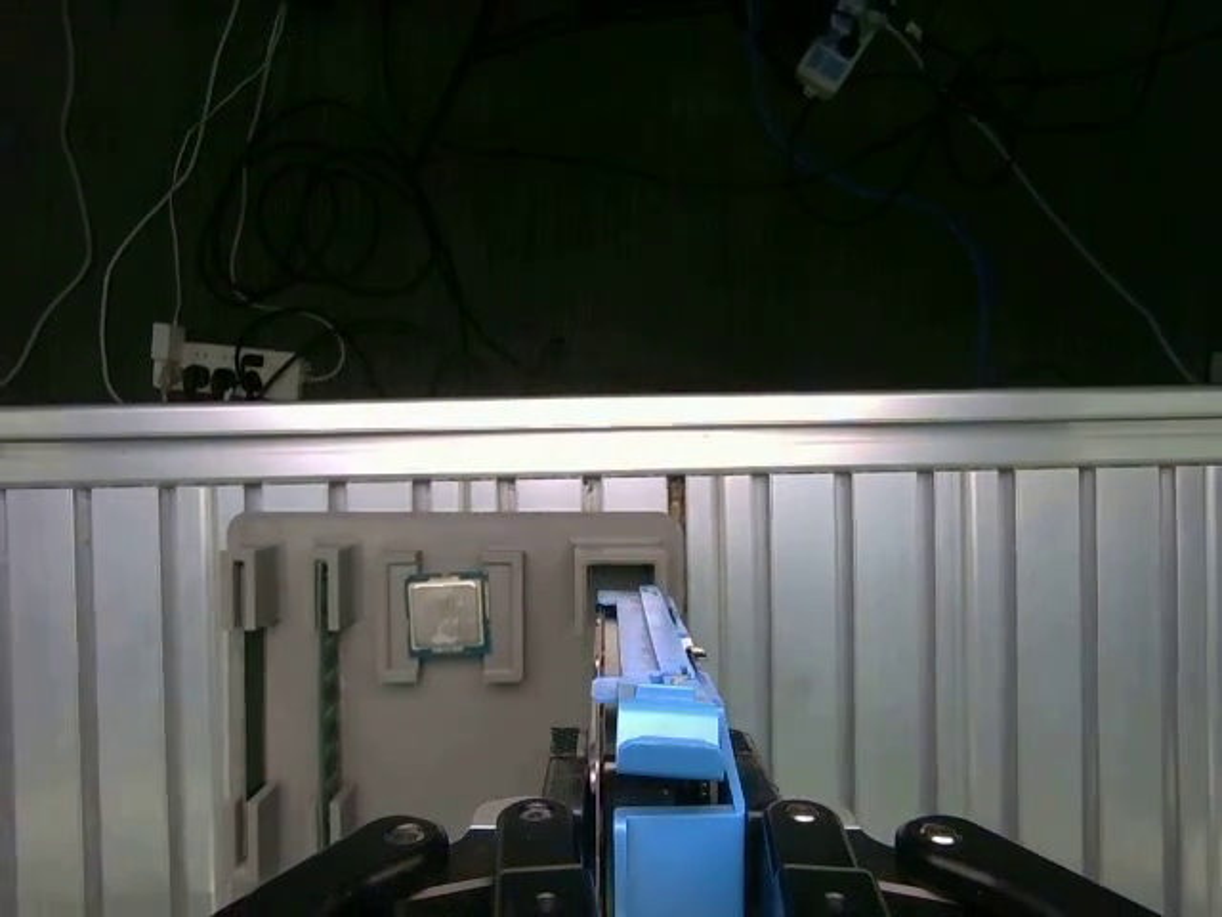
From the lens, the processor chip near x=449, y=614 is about 33.6 cm away.
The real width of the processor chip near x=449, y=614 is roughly 3.6 cm.
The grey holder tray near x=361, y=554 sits 34.4 cm from the camera.
